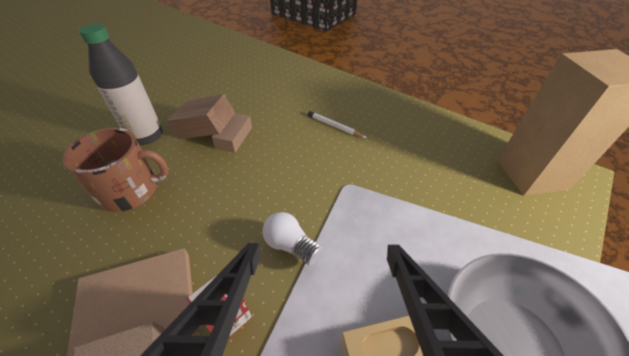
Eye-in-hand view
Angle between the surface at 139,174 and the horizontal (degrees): 89 deg
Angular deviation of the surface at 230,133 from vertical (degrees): 90 deg
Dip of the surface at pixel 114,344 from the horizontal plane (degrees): 9 deg
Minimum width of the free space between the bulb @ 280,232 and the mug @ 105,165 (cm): 16.2 cm
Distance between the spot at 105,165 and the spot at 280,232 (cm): 28.6 cm
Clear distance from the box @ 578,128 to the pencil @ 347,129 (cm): 20.5 cm
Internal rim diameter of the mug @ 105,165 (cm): 7.4 cm
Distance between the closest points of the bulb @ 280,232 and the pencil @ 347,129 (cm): 20.7 cm
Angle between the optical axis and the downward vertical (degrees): 42 deg
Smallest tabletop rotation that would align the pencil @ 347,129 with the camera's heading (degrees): 55 deg
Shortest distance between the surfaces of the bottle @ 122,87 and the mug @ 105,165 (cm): 5.4 cm
